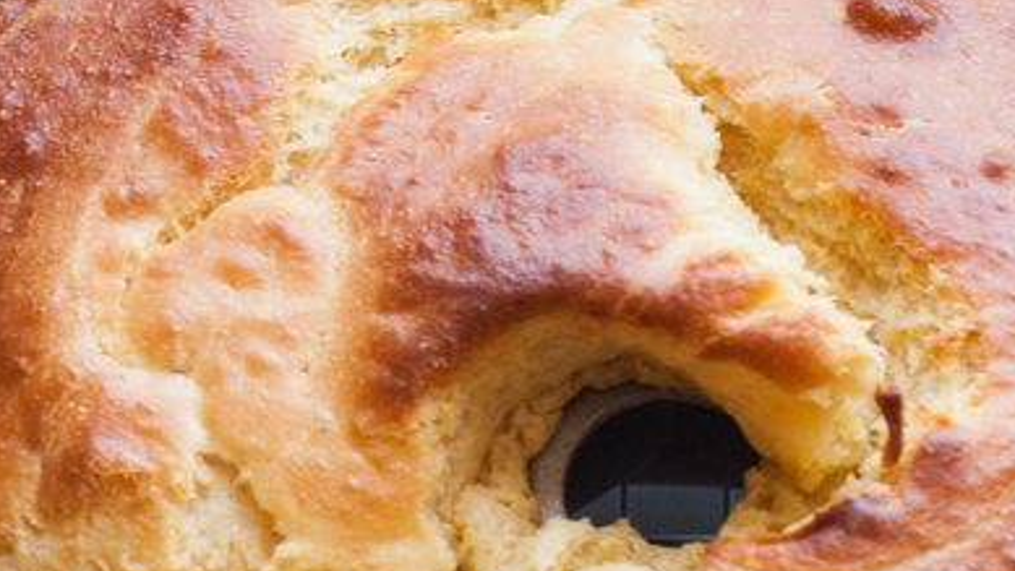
**Question:** Depth estimate for the center hole of cake located at (648,465), please. Answer in a sentence.
**Answer:** It's roughly 18.3in from the lens.

**Question:** Depth estimate for the surface at (403,131), please. Answer in a sentence.
**Answer:** It's roughly 16.6in from the lens.

**Question:** Depth estimate for the surface at (507,340), please. Answer in a sentence.
**Answer:** It's roughly 16.3in from the lens.

**Question:** Depth estimate for the surface at (306,157), please. Answer in a sentence.
**Answer:** It's roughly 16.9in from the lens.

**Question:** Depth estimate for the surface at (241,436), please. Answer in a sentence.
**Answer:** It's roughly 16.3in from the lens.

